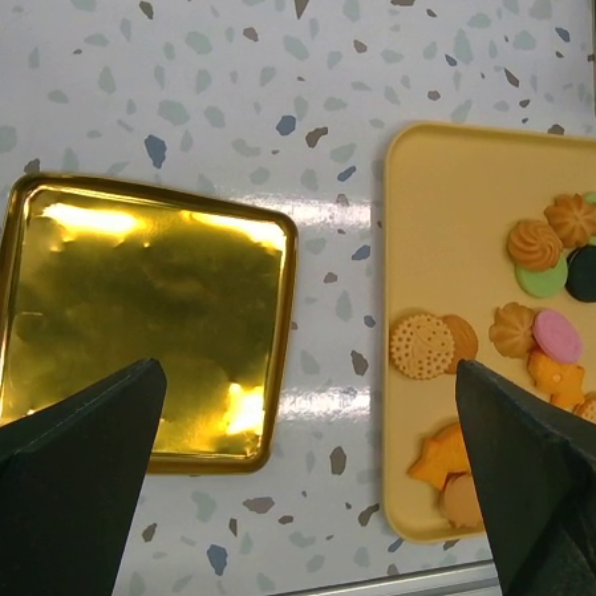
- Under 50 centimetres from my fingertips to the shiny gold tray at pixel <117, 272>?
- yes
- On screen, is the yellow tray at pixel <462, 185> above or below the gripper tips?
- above
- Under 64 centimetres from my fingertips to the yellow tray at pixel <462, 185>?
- yes
